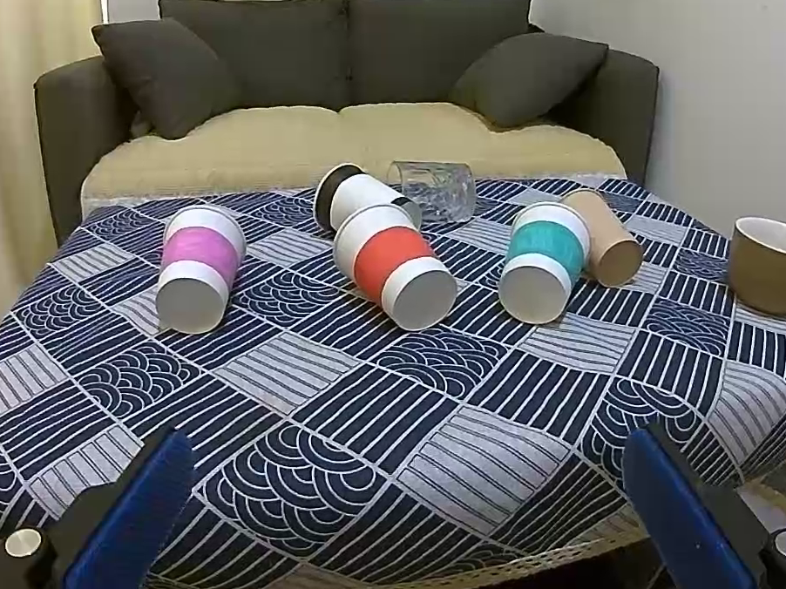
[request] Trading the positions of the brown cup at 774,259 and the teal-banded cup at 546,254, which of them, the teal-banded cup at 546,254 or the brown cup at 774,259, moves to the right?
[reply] the teal-banded cup
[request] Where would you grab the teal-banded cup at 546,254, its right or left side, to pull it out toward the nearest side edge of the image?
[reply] right
